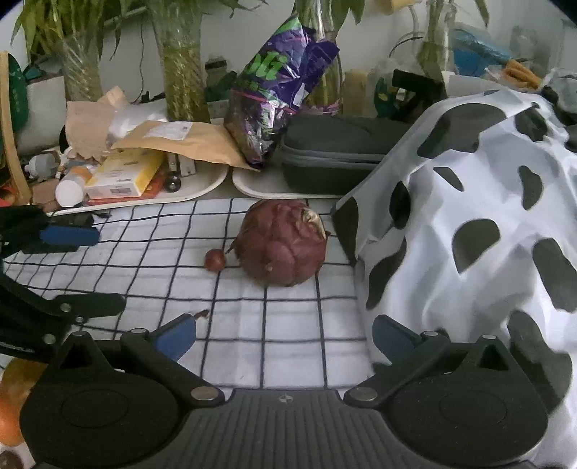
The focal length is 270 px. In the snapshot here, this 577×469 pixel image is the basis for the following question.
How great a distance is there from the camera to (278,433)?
43 millimetres

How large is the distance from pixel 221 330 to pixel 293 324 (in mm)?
59

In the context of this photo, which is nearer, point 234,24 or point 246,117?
point 246,117

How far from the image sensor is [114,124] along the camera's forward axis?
374mm

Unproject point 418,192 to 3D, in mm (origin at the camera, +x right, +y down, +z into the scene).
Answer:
(110, -48, 198)

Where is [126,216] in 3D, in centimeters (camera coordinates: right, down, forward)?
(-21.3, -4.7, 31.9)

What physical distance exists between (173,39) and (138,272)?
34.9 cm

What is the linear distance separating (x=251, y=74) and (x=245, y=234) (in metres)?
0.23

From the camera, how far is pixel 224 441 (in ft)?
0.13

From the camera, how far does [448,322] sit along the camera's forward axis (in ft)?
0.55

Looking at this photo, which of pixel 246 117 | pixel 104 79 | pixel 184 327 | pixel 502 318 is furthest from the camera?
pixel 104 79

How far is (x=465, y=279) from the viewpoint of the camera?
0.17 m

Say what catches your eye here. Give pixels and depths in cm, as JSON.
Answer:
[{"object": "white checked cloth", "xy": [289, 318], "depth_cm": 22.0}, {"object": "purple snack bag", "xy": [274, 87], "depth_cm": 30.1}, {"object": "large dark red dragon fruit", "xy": [283, 244], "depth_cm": 20.1}, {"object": "small round red fruit", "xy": [215, 260], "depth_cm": 24.6}, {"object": "cow-patterned cloth bag", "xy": [469, 224], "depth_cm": 17.6}, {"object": "black case", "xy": [335, 155], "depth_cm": 26.9}]

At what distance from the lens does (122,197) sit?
1.109ft

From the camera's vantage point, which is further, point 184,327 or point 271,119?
point 271,119

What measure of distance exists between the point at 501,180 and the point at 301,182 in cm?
21.3

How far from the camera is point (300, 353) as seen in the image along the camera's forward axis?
7.77 inches

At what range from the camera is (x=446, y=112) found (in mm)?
192
